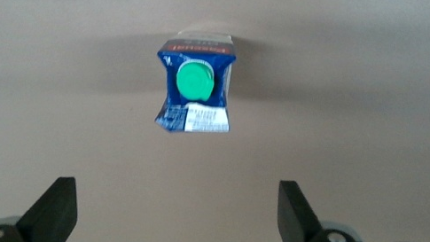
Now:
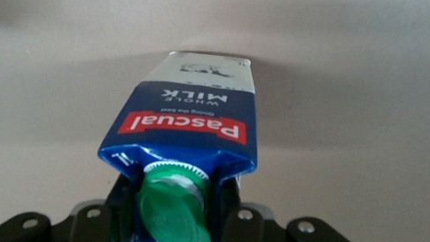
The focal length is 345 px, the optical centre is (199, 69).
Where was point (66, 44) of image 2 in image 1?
[107, 6]
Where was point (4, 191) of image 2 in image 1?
[53, 115]
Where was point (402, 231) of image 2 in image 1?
[339, 150]
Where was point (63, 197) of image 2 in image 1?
[96, 120]
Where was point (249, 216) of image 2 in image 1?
on the gripper
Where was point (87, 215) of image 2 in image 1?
on the gripper
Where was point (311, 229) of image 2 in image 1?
on the gripper
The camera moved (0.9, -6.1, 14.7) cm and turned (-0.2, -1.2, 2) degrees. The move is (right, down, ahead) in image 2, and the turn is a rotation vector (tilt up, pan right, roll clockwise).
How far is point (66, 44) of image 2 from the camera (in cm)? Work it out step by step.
In image 1: (107, 6)
Lens distortion: small
Without the rotation = (107, 6) rotated by (0.2, 1.2, -2) degrees = (112, 8)
Shift in x = 112 - 66 = 46 px
Pixels from centre = 112 - 199 = -87 px
Depth = (focal length × move right - pixels from centre × move ahead) / shift = (345 × 0.9 - (-87) × 14.7) / 46 = (310.5 - (-1278.9)) / 46 = 1589.4 / 46 = 34.6 cm
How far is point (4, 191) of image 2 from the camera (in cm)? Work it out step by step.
In image 1: (53, 115)
Lens distortion: small
Without the rotation = (53, 115) rotated by (0.2, 1.2, -2) degrees = (63, 118)
Shift in y = 118 - 191 = -73 px
Pixels from centre = 118 - 69 = 49 px
Depth = (focal length × move down - pixels from centre × move ahead) / shift = (345 × (-6.1) - 49 × 14.7) / (-73) = (-2104.5 - 720.3) / (-73) = -2824.8 / (-73) = 38.7 cm
